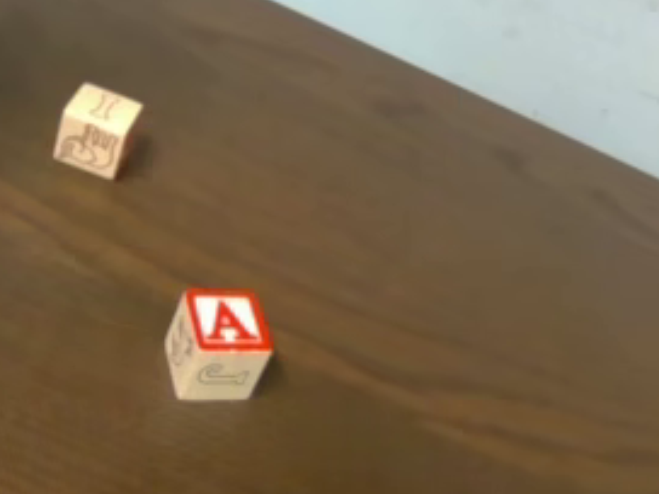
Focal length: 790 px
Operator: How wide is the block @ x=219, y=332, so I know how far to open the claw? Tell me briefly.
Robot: I'd estimate 4.2 cm.
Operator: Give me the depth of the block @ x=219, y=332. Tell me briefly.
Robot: 28.9 cm, roughly.
